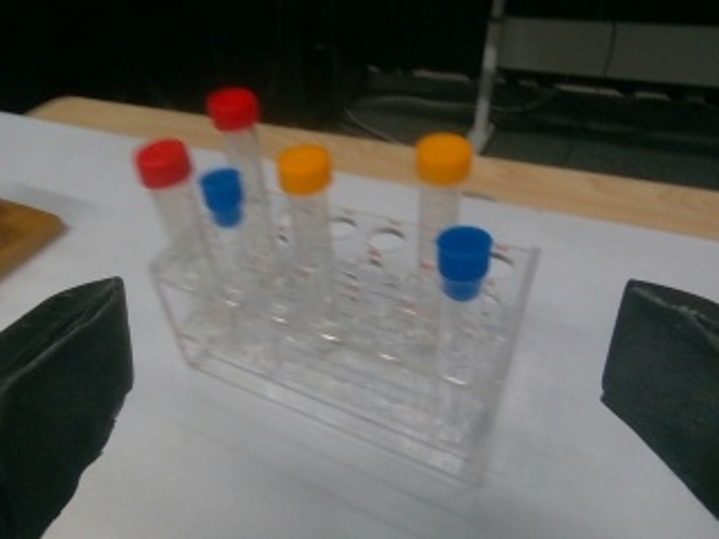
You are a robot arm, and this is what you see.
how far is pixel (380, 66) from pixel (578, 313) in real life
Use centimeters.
Approximately 210.2 centimeters.
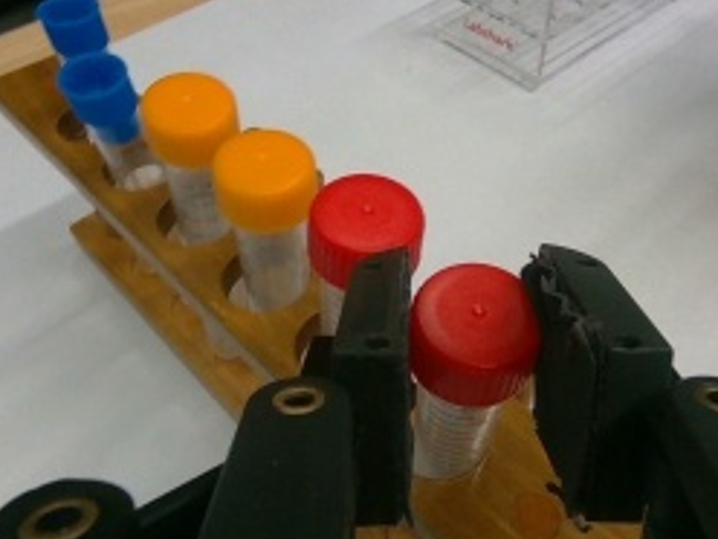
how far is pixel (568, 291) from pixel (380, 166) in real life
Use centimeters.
Approximately 24.0 centimeters.
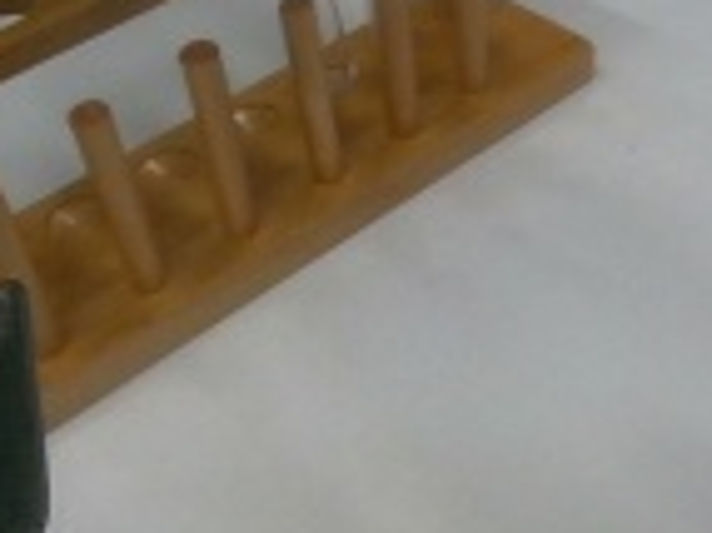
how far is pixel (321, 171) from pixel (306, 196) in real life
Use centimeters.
Approximately 0.8 centimeters.
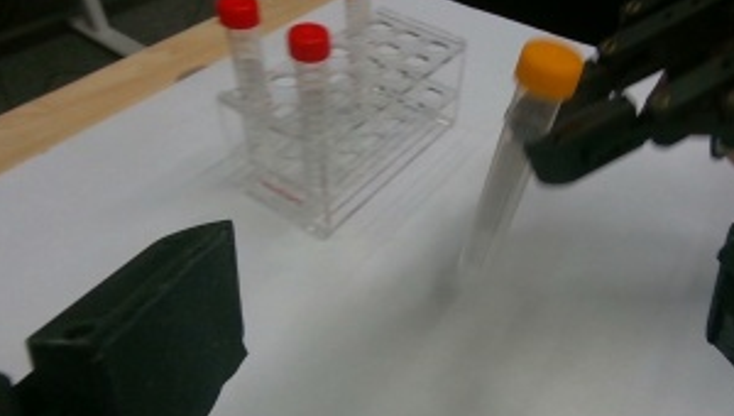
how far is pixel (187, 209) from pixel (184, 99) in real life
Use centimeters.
Approximately 12.9 centimeters.
